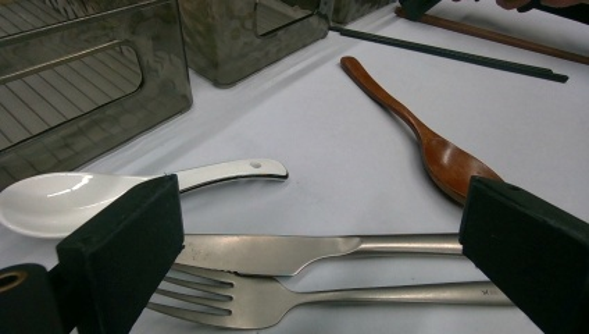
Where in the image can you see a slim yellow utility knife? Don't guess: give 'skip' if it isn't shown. skip
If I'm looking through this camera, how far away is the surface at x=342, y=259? Estimated at 15.2 centimeters.
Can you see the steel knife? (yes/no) yes
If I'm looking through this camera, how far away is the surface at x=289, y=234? Roughly 16.0 centimeters.
